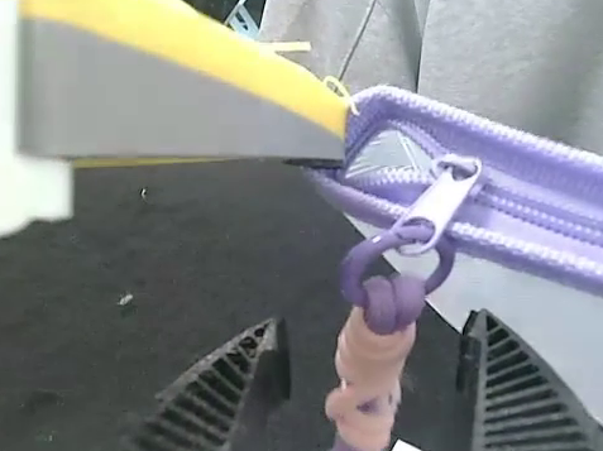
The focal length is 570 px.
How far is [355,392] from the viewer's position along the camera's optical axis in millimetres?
123

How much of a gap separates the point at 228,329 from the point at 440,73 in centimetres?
51.1

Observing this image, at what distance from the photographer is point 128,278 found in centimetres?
38.6

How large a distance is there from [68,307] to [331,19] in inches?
23.47

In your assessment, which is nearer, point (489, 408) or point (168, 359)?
point (489, 408)

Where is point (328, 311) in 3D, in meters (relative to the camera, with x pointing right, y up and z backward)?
(0.016, -0.053, -0.350)

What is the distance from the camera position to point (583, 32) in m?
0.603

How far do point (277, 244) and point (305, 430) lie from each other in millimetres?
174

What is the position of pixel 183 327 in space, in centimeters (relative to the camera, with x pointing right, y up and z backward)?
(-6.9, -6.0, -34.0)

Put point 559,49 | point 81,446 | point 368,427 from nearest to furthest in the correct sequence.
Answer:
1. point 368,427
2. point 81,446
3. point 559,49

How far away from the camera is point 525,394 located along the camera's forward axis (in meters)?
0.093

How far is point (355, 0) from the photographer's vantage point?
2.601 ft

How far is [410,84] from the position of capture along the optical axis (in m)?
0.806

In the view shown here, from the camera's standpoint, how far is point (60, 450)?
0.268m

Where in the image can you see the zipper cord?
(365, 379)

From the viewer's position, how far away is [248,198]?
476 mm

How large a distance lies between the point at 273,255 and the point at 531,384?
31.5cm

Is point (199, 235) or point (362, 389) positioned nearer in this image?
point (362, 389)
